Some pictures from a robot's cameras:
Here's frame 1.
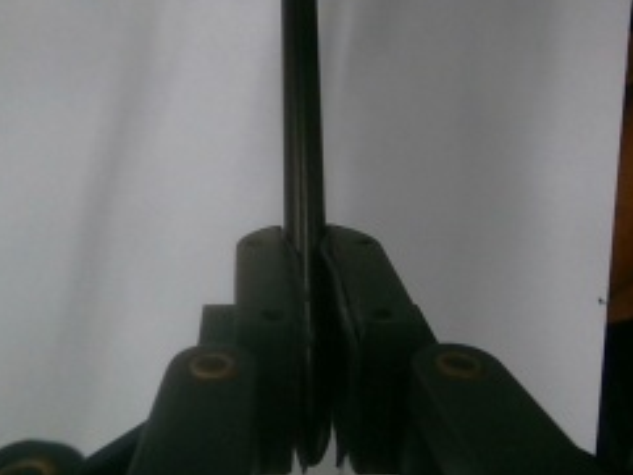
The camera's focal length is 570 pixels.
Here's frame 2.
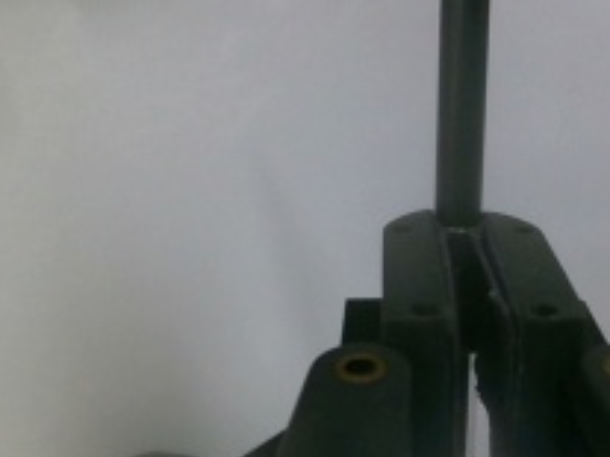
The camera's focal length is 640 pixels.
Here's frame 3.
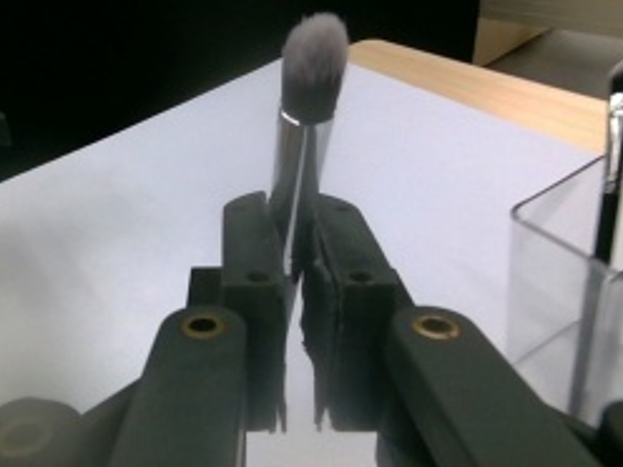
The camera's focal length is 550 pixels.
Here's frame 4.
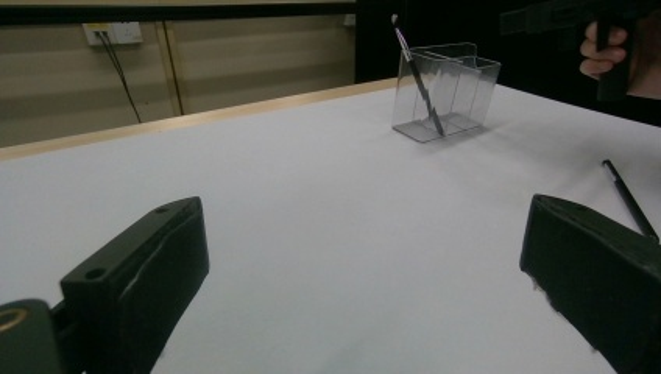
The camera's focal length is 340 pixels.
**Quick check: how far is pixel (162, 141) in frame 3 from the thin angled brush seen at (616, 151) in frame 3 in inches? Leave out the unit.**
16.1

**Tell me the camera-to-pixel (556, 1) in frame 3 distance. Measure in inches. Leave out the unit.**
59.1

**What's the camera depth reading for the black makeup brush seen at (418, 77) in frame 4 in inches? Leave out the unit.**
15.4

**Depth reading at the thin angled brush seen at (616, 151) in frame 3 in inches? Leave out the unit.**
9.2

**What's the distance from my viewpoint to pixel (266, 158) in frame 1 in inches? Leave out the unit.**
7.2

